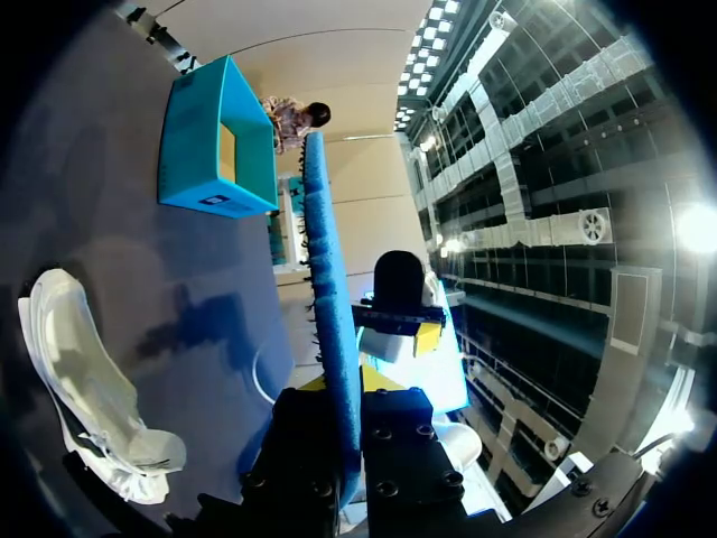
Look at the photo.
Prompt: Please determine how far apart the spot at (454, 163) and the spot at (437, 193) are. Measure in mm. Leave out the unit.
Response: 1201

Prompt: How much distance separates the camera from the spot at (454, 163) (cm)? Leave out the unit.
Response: 539.3

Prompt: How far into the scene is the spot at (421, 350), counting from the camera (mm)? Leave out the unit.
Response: 199

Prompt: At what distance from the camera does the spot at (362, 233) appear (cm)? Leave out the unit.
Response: 238.5

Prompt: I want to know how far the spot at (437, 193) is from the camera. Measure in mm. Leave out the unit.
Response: 6448

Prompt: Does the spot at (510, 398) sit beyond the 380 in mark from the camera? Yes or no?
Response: no

